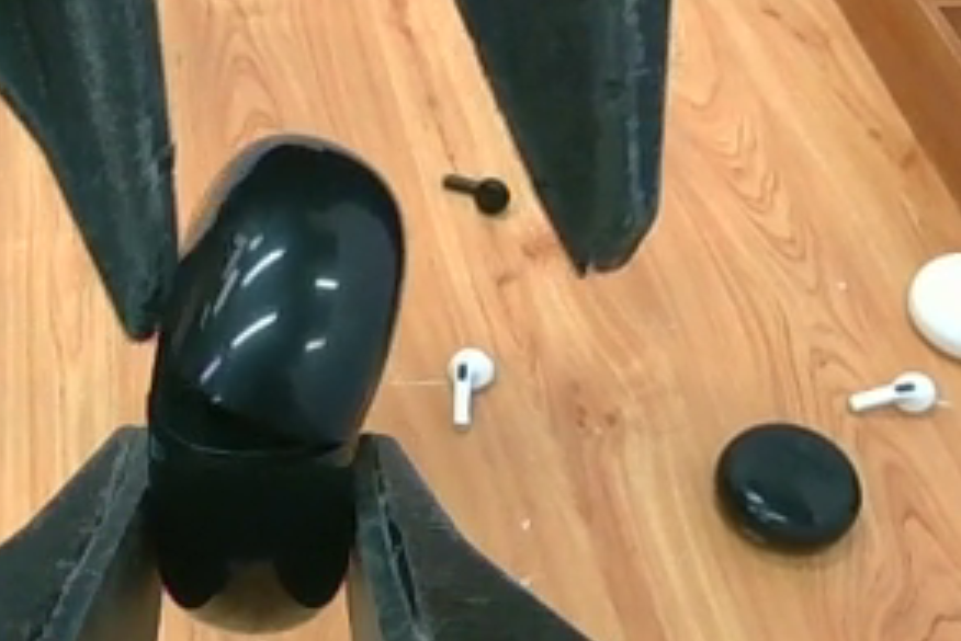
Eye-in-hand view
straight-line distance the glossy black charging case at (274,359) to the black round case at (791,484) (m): 0.370
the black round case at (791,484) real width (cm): 4.8
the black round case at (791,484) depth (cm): 44.0
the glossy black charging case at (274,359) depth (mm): 117
